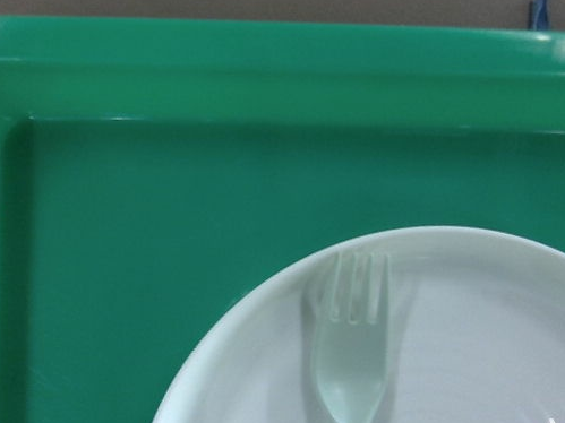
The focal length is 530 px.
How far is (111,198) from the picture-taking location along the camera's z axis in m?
0.181

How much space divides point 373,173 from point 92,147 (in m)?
0.096

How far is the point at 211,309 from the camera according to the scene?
180 mm

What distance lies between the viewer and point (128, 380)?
0.586 feet

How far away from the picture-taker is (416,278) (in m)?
0.172

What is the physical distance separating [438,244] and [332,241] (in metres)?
0.036

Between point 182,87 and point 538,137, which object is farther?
point 538,137

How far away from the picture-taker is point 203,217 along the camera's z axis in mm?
181

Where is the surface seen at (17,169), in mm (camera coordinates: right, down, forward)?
(-89, -14, 180)

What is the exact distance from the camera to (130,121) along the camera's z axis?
181 millimetres

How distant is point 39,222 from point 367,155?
4.49 inches

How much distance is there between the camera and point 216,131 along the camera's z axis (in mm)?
182

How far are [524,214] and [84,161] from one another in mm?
153

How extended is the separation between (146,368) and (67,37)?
0.107m

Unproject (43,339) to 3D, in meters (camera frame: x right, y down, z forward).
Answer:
(-0.080, 0.043, 0.178)

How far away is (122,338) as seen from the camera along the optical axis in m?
0.179

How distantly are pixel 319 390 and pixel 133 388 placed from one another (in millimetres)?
63

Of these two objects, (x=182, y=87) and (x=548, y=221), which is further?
(x=548, y=221)

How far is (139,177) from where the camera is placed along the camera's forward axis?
18.1 centimetres

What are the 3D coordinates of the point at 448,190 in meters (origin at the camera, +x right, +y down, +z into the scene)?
(0.058, -0.007, 0.182)
